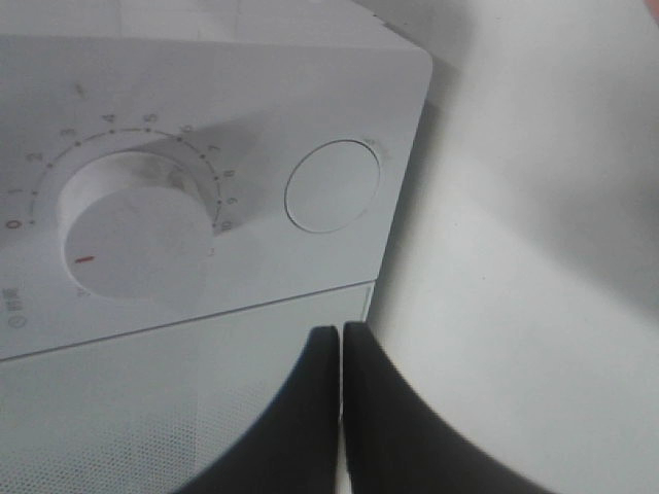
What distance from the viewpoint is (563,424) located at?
155mm

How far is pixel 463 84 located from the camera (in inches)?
7.11

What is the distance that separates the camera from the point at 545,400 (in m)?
0.160

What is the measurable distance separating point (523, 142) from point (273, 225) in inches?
3.25

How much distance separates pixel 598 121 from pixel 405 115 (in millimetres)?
56

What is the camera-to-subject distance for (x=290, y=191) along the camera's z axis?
163mm

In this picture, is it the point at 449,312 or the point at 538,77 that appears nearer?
the point at 538,77

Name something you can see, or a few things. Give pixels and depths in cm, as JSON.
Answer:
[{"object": "round button", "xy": [332, 185], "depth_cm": 16.9}]

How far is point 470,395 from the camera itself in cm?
19.1

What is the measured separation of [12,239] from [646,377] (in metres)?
0.164

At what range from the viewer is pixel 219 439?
8.52 inches

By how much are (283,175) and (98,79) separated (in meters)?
0.057

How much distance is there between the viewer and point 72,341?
158 millimetres

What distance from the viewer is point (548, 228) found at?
6.06 inches

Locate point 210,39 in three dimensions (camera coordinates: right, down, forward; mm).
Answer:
(-30, -48, 131)

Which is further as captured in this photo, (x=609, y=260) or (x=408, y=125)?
(x=408, y=125)

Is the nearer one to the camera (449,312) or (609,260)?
(609,260)

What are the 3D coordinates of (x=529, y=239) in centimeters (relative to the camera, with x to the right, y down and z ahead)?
(6.2, 0.3, 16.0)
